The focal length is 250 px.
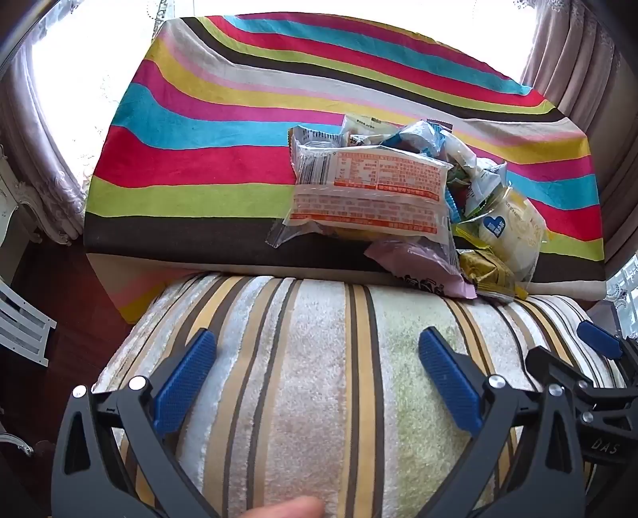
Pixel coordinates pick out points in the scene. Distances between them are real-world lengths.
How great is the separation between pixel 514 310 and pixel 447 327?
8.1 centimetres

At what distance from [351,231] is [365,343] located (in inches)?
2.94

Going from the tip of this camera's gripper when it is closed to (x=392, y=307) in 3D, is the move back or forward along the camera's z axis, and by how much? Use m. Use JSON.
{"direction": "forward", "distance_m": 0.019}

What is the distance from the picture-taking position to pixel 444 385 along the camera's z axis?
8.6cm

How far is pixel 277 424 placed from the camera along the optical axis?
0.084 m

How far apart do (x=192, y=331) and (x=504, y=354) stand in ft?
0.617

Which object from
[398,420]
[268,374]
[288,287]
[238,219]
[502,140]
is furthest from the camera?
[502,140]

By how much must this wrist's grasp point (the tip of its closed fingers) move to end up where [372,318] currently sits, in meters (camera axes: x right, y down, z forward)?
(0.032, -0.002, 0.009)

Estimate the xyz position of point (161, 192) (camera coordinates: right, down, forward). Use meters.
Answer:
(-0.157, -0.070, 0.203)

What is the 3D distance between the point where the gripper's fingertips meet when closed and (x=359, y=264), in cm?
6.5

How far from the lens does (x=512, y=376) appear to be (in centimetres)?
9.6

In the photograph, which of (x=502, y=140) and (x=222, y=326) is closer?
(x=222, y=326)

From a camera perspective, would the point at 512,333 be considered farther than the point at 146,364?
Yes

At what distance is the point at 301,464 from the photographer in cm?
7.0

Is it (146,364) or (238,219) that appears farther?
(238,219)

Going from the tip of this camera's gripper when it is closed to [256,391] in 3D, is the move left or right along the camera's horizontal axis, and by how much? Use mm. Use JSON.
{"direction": "left", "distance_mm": 27}

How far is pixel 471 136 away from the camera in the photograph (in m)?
0.358

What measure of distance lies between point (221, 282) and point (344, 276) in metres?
0.089

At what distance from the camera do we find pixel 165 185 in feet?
0.686

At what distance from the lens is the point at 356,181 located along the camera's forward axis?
15.5 centimetres

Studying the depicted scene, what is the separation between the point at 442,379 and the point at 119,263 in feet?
0.799

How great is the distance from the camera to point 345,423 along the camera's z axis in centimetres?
8.5

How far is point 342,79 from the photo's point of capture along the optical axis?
0.359 m

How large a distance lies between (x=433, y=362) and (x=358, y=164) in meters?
0.129

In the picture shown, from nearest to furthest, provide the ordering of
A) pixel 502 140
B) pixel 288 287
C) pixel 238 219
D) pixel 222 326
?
pixel 222 326 < pixel 288 287 < pixel 238 219 < pixel 502 140

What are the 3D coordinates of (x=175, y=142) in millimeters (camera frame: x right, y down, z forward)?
(-174, -146, 236)

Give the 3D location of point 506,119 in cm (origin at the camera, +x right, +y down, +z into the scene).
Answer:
(43.8, -33.4, 37.0)
